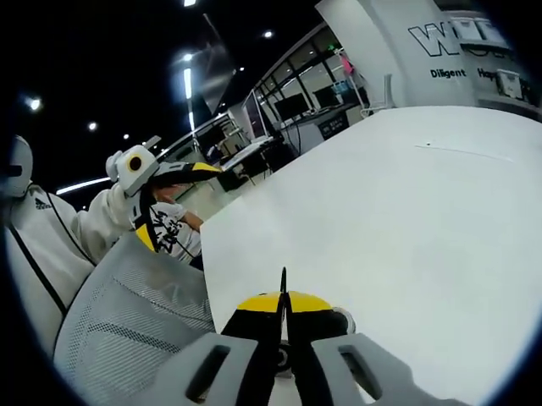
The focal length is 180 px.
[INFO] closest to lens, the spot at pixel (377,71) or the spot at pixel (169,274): The spot at pixel (169,274).
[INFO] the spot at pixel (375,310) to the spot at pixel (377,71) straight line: 2.614 meters.
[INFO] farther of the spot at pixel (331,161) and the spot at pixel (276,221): The spot at pixel (331,161).
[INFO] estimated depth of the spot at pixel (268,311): 0.078 meters.
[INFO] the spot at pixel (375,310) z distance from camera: 0.137 meters.
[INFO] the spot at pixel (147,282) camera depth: 0.214 meters.
